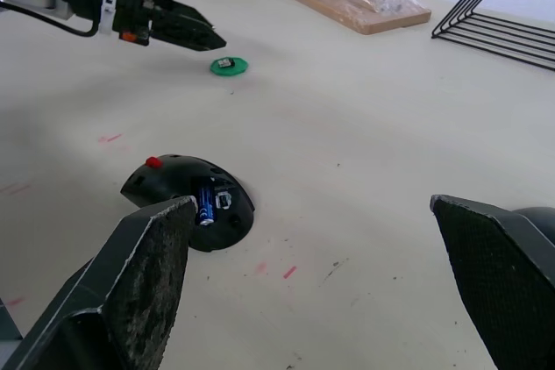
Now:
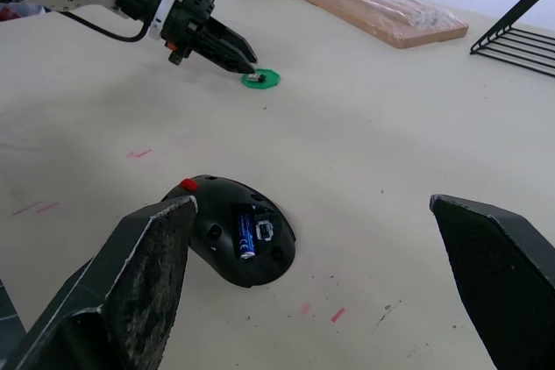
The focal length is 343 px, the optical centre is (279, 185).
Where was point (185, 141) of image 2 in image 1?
[154, 126]
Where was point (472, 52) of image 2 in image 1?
[433, 36]
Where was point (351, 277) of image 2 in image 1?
[304, 240]
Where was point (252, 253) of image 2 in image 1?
[211, 220]
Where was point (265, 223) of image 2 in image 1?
[224, 194]
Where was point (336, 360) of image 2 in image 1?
[286, 311]
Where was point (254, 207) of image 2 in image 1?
[213, 179]
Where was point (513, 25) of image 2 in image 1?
[474, 10]
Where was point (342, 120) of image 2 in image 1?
[304, 102]
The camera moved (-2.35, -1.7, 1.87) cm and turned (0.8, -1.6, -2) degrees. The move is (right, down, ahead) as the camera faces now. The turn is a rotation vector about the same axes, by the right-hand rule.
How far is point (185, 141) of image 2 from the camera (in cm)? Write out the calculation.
Match in image 1: (154, 126)
Lens distortion: small
Corrected for the turn = (154, 126) rotated by (-0.8, 1.6, 2) degrees = (167, 127)
Disparity in x = 167 - 185 = -18 px
Pixels from centre = 167 - 279 = -112 px
Depth = (focal length · move right - pixels from centre · move ahead) / disparity = (343 · (-2.35) - (-112) · 1.87) / (-18) = (-806.05 - (-209.44)) / (-18) = -596.61 / (-18) = 33.1 cm
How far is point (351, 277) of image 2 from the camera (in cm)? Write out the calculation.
Match in image 1: (304, 240)
Lens distortion: small
Corrected for the turn = (304, 240) rotated by (-0.8, 1.6, 2) degrees = (312, 246)
Disparity in x = 312 - 351 = -39 px
Pixels from centre = 312 - 279 = 33 px
Depth = (focal length · move right - pixels from centre · move ahead) / disparity = (343 · (-2.35) - 33 · 1.87) / (-39) = (-806.05 - 61.71) / (-39) = -867.76 / (-39) = 22.3 cm
